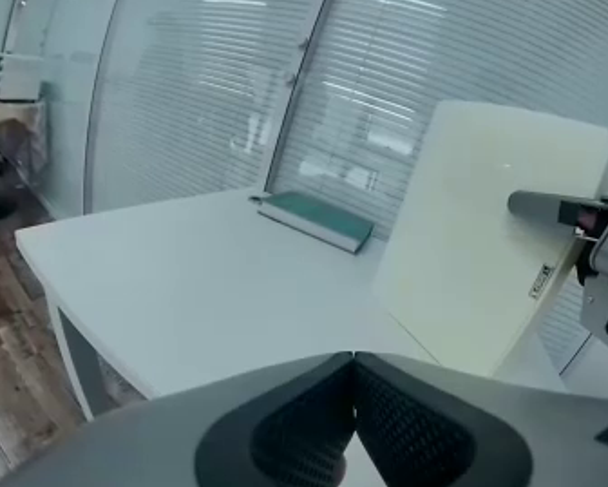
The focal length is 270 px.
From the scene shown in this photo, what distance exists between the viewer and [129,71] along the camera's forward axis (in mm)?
964

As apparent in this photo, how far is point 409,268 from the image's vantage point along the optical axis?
0.374 m

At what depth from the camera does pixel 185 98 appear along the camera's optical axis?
2.833 feet

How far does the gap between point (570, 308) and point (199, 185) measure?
1220 millimetres

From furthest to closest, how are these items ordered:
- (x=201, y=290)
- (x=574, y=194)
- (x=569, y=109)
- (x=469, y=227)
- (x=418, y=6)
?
(x=418, y=6) > (x=569, y=109) > (x=201, y=290) > (x=469, y=227) > (x=574, y=194)

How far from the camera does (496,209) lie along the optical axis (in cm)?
25.1

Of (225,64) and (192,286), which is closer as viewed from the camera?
(192,286)

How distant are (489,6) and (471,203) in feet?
2.018

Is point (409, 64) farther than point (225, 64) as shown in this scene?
No

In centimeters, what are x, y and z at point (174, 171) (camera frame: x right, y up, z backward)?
(-47.9, 25.6, -96.0)

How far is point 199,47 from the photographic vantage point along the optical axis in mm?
791

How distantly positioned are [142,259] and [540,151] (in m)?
0.501

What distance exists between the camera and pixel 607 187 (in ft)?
0.510

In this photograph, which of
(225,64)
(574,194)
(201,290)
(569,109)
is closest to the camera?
(574,194)

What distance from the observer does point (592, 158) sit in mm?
156

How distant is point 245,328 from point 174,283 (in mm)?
111

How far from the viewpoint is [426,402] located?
67 millimetres

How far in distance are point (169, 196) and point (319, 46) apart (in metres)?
0.747

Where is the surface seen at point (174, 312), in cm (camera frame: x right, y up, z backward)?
(-14.6, -7.8, -30.0)

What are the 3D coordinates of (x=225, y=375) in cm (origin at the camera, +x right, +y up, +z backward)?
(-7.6, -12.4, -24.8)

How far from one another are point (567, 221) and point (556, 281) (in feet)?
0.232

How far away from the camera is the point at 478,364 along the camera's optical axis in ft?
0.856

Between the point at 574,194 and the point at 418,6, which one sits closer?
the point at 574,194
